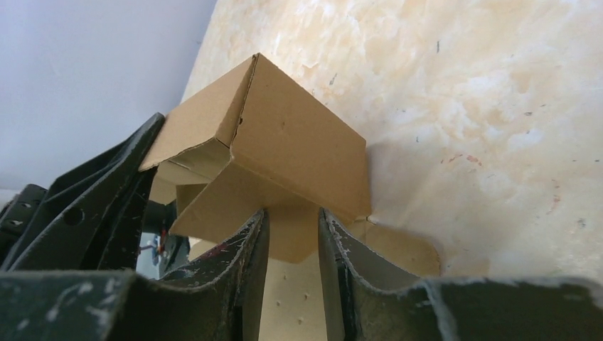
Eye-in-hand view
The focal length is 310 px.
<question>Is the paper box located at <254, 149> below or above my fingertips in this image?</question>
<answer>Above</answer>
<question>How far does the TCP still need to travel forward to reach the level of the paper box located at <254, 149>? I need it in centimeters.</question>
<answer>0.9 centimeters</answer>
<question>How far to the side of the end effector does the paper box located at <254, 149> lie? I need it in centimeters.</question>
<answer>Left 1.6 centimeters</answer>
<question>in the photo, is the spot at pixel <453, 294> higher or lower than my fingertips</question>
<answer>Lower</answer>
